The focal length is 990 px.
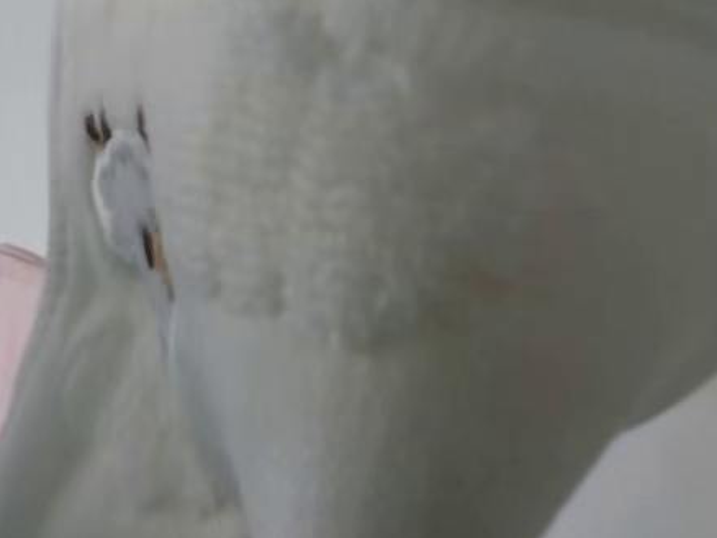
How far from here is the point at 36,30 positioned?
47.1 centimetres

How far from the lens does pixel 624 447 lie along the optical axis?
0.911ft

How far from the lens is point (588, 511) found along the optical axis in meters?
0.285

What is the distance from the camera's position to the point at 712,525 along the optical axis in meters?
0.261

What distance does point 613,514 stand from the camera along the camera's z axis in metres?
0.280

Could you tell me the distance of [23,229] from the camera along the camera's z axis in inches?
19.09

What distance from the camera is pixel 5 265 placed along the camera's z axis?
1.632ft

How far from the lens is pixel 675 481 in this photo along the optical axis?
0.268 meters

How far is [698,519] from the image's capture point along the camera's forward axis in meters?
0.264
